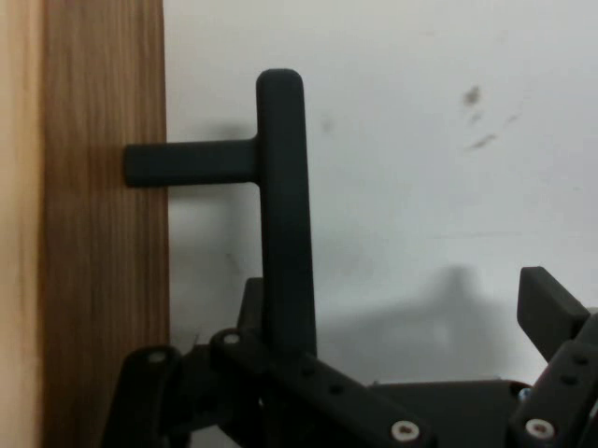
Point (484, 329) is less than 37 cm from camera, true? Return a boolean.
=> true
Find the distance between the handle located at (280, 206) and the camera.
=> The depth is 15.5 cm.
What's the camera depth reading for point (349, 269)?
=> 22.2 cm, roughly.
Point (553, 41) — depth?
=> Point (553, 41) sits about 23.0 cm away.
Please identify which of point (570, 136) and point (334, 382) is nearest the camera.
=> Point (334, 382) sits closer.
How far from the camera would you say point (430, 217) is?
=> 22.3 cm from the camera.
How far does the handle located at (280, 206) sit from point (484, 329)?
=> Best guess: 10.7 cm.
